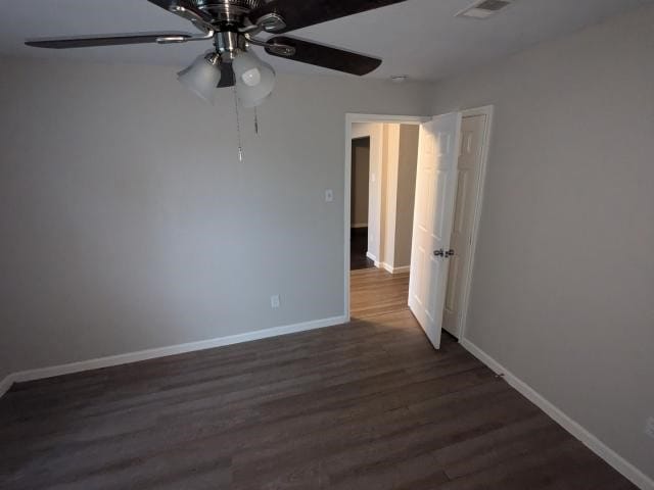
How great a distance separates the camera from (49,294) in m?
2.33

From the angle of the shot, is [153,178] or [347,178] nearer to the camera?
[153,178]

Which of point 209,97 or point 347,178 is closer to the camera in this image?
point 209,97

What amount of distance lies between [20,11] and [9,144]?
3.37ft

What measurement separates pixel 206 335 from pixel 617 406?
291cm

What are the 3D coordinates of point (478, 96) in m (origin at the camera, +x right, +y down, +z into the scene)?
(1.19, -1.16, 2.40)

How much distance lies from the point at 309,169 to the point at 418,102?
1241mm

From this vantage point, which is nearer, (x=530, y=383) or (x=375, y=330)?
(x=530, y=383)

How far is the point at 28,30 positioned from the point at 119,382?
234cm

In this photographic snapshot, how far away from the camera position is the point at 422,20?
1555 millimetres

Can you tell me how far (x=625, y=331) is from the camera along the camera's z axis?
5.27ft

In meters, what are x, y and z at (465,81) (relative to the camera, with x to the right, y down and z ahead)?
(1.14, -1.34, 2.51)

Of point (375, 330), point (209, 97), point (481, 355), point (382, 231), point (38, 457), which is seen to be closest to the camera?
point (209, 97)

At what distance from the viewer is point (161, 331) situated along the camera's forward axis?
8.71 feet

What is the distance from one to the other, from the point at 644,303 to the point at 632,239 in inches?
12.7

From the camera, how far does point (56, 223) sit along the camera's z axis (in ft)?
7.34

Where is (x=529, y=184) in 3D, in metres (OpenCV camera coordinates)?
(1.36, -0.41, 2.05)

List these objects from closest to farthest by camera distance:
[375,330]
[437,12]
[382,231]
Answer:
1. [437,12]
2. [375,330]
3. [382,231]

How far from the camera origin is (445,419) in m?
2.01

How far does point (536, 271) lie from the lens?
2061mm

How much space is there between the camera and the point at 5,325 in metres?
2.28

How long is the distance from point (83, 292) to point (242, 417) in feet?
5.20

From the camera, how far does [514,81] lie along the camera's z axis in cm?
208
